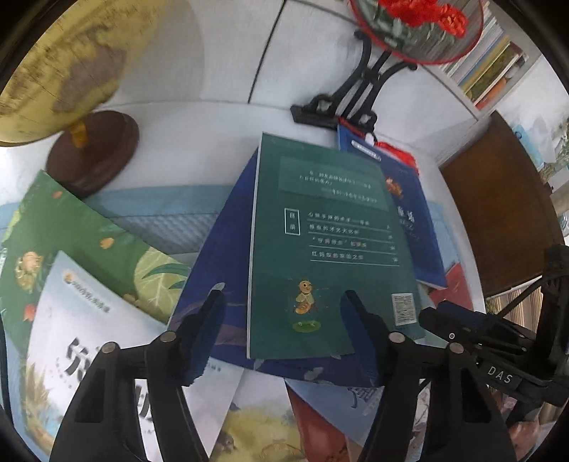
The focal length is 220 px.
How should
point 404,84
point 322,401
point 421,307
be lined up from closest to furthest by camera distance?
point 322,401 < point 421,307 < point 404,84

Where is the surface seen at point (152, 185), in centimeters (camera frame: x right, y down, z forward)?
(-12.6, -5.0, 18.2)

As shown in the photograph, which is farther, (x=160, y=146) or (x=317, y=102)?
(x=317, y=102)

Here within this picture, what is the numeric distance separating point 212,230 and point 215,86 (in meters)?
0.219

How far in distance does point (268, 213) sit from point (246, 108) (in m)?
0.193

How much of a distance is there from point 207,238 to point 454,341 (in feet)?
0.680

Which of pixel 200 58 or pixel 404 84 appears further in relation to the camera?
pixel 404 84

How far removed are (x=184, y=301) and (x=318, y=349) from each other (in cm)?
9.7

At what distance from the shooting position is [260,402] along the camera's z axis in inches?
4.90

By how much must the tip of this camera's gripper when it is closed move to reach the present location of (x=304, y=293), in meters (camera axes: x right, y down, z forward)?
(0.016, 0.006, 0.023)

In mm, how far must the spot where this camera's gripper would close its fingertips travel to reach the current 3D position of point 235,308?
35

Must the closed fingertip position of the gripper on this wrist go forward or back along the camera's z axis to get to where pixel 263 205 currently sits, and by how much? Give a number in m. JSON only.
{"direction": "forward", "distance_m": 0.050}

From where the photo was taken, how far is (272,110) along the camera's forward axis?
28.7 centimetres

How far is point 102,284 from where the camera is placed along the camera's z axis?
0.363ft

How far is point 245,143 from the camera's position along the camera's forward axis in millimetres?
243

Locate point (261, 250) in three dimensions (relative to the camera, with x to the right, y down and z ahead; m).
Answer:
(-0.015, 0.010, 0.160)

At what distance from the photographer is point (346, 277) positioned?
168mm

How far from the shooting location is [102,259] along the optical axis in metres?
0.123

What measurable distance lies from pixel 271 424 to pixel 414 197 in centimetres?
33.2

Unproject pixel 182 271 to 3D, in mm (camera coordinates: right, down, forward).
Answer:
(-69, 24, 141)

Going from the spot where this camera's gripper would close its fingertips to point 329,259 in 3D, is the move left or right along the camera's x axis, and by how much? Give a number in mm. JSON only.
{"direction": "right", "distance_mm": 38}

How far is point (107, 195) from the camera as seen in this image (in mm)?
158

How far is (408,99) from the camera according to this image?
277 mm

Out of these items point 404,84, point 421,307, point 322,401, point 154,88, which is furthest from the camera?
point 404,84

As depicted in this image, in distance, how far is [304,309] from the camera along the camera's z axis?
0.148m

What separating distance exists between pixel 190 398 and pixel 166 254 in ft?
0.339

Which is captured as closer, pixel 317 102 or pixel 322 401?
pixel 322 401
